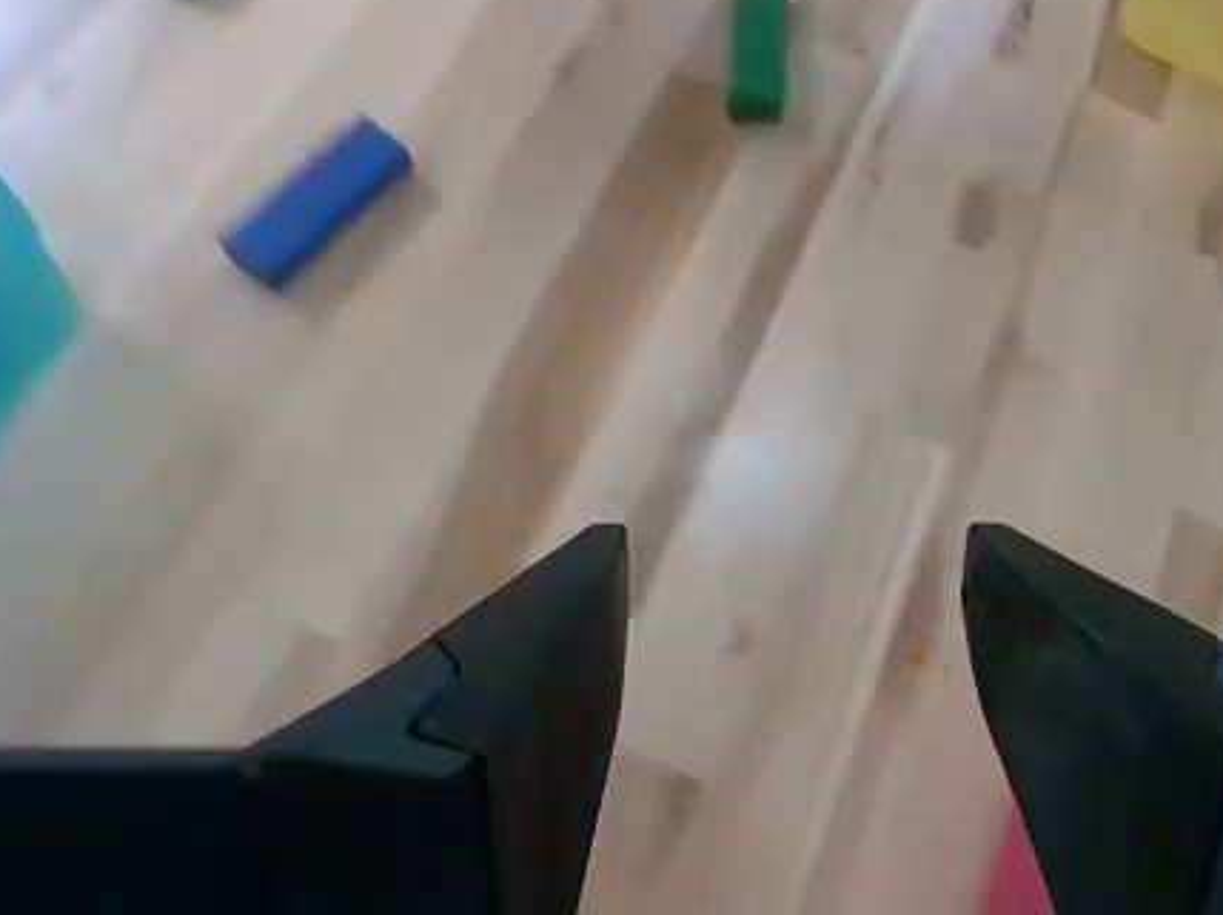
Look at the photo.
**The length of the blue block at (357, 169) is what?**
0.075 m.

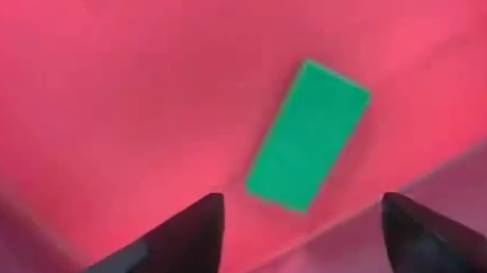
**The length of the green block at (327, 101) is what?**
0.064 m.

